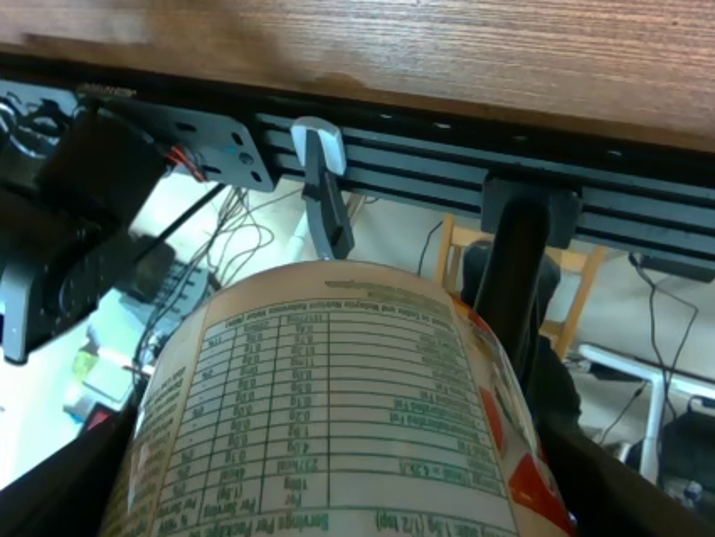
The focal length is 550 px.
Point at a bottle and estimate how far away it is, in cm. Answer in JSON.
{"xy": [335, 401], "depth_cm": 7.0}
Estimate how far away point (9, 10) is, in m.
0.335
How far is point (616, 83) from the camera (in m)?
0.218
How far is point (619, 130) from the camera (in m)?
0.238
